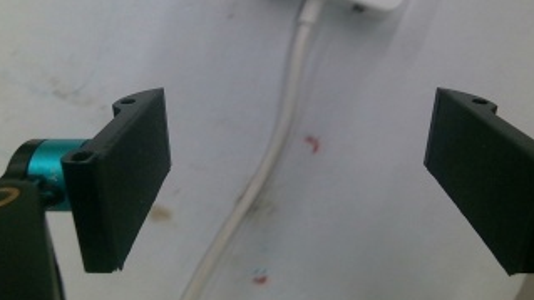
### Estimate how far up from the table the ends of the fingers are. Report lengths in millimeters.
109

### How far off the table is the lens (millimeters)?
222

